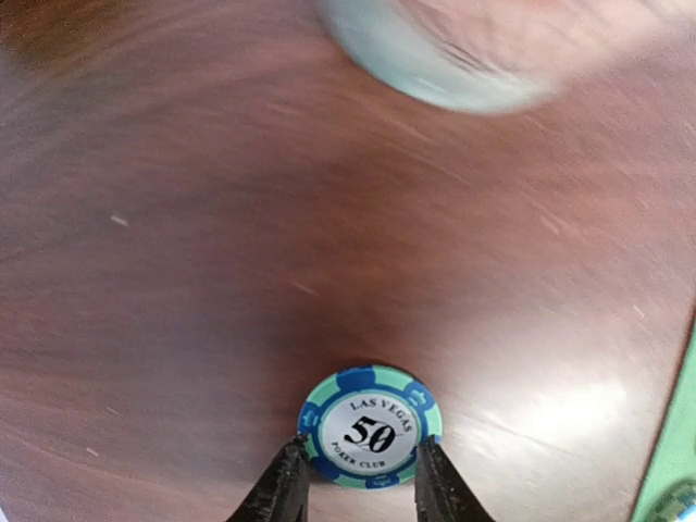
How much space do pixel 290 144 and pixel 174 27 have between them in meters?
0.055

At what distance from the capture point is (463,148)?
0.087m

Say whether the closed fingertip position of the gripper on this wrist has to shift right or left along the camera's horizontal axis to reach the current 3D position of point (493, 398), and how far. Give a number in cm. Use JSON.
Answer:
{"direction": "right", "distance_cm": 3.7}

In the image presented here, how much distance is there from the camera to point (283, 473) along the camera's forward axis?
7.4 centimetres

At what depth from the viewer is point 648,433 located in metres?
0.097

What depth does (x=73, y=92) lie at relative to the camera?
84 millimetres

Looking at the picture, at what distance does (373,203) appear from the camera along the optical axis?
0.292ft

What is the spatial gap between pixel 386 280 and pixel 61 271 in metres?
0.101

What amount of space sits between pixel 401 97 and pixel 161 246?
75 millimetres

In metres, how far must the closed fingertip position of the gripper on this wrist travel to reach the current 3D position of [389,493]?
0.019

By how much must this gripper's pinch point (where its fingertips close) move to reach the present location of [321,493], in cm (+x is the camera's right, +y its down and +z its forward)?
(-1.2, 1.6, 0.5)

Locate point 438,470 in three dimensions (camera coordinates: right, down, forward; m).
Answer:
(0.019, 0.046, 0.075)

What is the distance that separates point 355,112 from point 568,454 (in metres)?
0.123

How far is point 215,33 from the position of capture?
0.272 ft

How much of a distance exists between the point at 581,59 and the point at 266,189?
10.0cm

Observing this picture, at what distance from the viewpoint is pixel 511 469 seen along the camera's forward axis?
98 mm

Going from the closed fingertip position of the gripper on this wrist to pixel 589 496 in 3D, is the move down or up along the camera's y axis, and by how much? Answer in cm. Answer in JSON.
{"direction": "down", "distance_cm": 3.1}

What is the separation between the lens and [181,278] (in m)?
0.091

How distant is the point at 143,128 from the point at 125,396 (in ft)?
0.266

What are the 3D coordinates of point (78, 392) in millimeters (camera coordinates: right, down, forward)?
(-95, 41, 95)

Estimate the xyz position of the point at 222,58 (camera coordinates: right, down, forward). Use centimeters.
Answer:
(-3.7, -5.9, 8.4)

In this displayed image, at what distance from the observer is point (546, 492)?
0.325 feet
